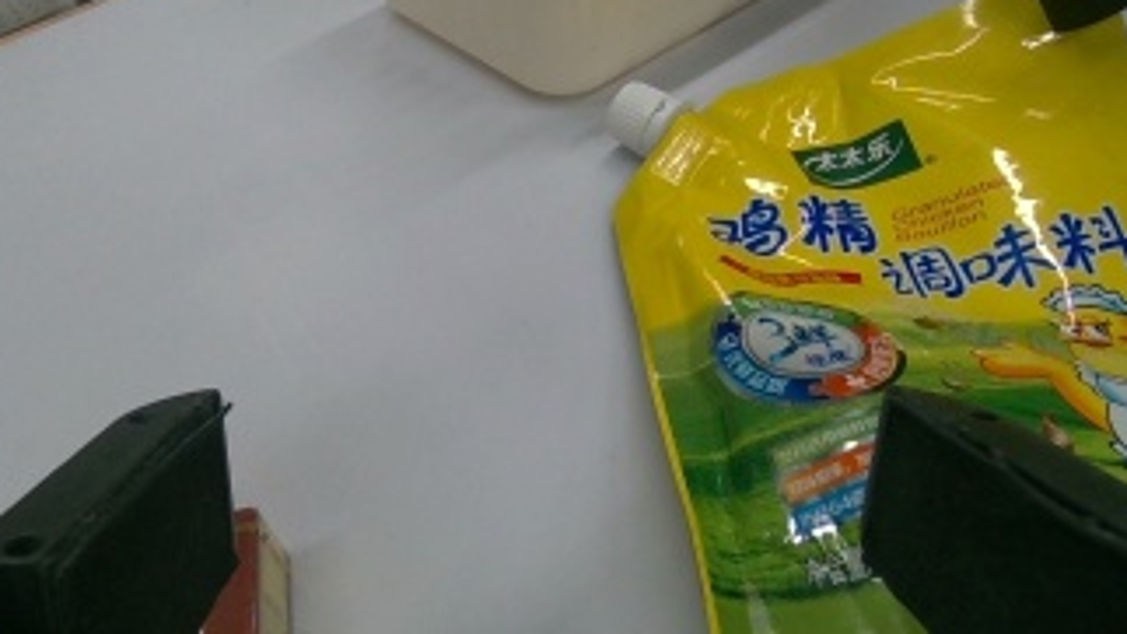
Input: If we moved the yellow pouch instead of the camera, which way sideways would it need to go to be horizontally centred in the photo? Answer in JSON.
Output: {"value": "left"}
Input: Compared with the yellow pouch, is the white divided bin at x=561, y=22 down or up in the picture? Answer in JSON.
Output: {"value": "up"}
Input: Toward the yellow pouch: must the white cap at x=642, y=110 shift left or right in the frame? Answer in JSON.
Output: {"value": "right"}
Input: Assuming the white cap at x=642, y=110 stays put, should the yellow pouch be carried down or up in the picture to reach it? Answer in JSON.
Output: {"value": "up"}
Input: The white divided bin at x=561, y=22 is the destination. Which way should the yellow pouch be pushed: left or right? Answer in JSON.
Output: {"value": "left"}
Input: Can you confirm whether the white cap at x=642, y=110 is wider than 3.9cm? Answer in JSON.
Output: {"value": false}
